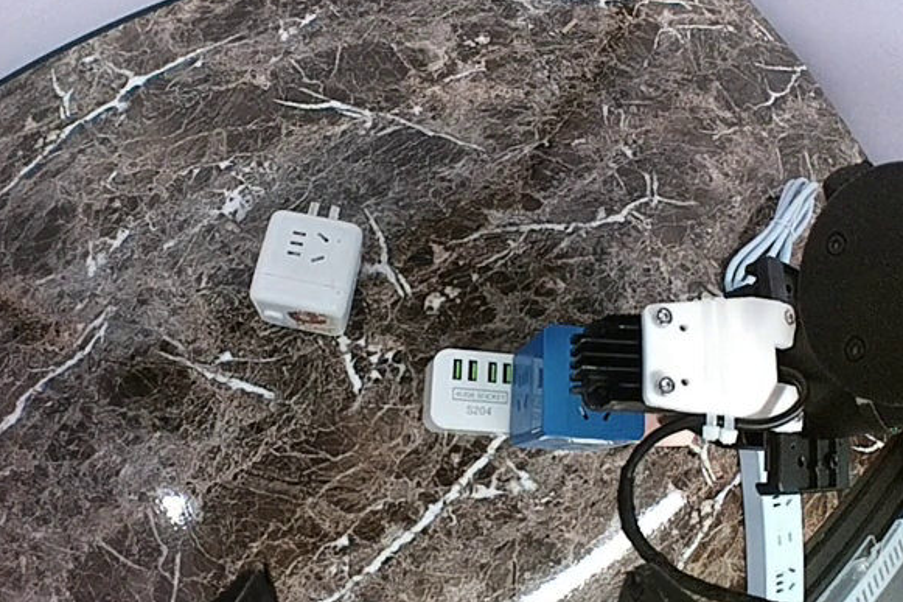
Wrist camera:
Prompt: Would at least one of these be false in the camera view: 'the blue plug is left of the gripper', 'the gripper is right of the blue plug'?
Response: yes

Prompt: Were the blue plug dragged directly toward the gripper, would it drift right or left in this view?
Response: left

